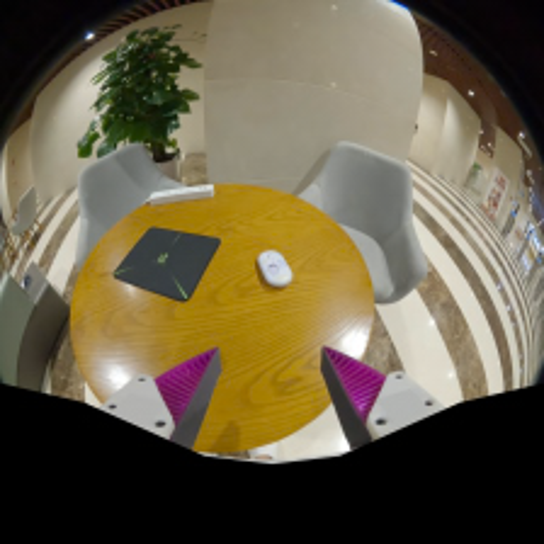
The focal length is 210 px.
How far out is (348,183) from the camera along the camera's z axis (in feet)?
3.48

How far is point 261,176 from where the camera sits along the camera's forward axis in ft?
3.80

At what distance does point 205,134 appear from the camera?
0.88m

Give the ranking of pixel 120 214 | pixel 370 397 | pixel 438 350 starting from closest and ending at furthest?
pixel 370 397 → pixel 120 214 → pixel 438 350

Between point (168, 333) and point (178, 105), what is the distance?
4.686ft

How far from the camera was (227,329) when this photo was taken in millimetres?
380

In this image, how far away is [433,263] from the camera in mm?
1879

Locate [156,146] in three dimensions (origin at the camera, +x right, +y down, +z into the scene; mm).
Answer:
(-1026, -1103, 1430)

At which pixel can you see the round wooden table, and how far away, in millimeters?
(244, 329), 383 millimeters

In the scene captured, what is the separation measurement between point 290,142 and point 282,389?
3.811ft

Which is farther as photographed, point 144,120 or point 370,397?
point 144,120

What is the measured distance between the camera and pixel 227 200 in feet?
2.19

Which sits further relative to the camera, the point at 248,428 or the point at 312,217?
the point at 312,217

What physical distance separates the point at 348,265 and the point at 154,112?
1.69m

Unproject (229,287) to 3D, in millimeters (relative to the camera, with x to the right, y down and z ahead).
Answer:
(-90, 35, 442)

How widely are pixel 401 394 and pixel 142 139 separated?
5.582 ft

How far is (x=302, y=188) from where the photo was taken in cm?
128.6

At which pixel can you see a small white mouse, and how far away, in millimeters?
[275,268], 453 millimeters

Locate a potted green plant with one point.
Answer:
(142, 93)

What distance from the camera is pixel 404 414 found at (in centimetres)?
6.1
